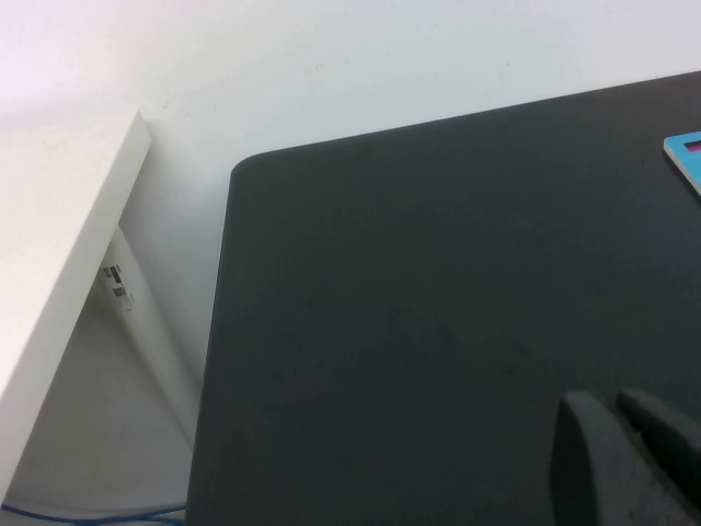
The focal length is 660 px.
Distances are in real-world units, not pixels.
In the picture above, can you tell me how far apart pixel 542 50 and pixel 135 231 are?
0.405 metres

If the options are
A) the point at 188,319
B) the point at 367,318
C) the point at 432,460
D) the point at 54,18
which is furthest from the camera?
the point at 188,319

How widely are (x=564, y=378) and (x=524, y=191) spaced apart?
181 mm

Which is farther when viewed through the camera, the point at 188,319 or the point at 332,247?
the point at 188,319

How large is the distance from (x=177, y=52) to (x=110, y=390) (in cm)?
35.3

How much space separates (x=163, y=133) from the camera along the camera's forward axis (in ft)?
1.909

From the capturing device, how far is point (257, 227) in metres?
0.518

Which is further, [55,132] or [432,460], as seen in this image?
[55,132]

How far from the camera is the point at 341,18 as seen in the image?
53.9cm

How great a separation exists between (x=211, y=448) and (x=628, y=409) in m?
0.291

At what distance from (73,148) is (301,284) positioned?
23.0 cm

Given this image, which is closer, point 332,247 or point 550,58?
point 332,247

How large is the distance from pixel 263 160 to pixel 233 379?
259mm

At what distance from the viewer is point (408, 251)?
46.4 cm

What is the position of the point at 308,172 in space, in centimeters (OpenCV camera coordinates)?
(-3.8, -8.2, 57.0)

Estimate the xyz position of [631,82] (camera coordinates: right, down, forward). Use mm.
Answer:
(246, -165, 595)

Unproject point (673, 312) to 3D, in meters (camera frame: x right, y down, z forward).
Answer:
(0.182, 0.025, 0.382)

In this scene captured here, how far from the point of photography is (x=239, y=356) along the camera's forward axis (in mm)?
411

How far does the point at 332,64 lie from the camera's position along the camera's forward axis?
561mm

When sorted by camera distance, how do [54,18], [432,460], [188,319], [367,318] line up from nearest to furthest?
[432,460]
[367,318]
[54,18]
[188,319]

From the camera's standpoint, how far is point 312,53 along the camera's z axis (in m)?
0.553

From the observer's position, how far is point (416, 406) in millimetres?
360

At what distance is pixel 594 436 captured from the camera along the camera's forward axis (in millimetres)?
95
